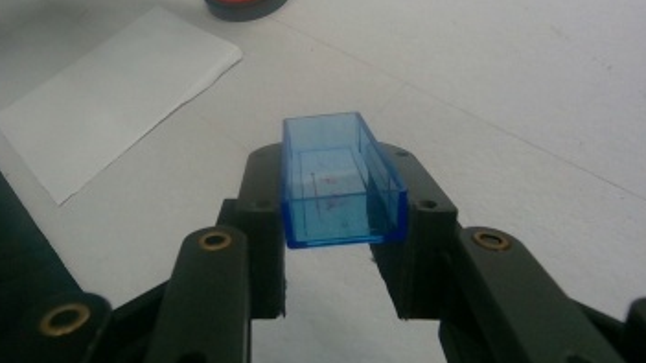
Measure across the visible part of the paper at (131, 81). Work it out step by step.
Physical size ≈ 14.5 cm
Edges: (26, 161), (201, 29)
Size in pixels = √((201 - 26)² + (161 - 29)²) = 219 px
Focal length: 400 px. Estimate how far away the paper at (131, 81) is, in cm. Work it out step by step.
Depth = focal length × physical size / size in pixels = 400 × 14.5 / 219 = 26.5 cm
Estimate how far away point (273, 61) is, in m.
0.262
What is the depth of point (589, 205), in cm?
17.6
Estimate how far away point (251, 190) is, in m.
0.084
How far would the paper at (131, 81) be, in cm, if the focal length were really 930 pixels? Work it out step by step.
Depth = focal length × physical size / size in pixels = 930 × 14.5 / 219 = 61.6 cm
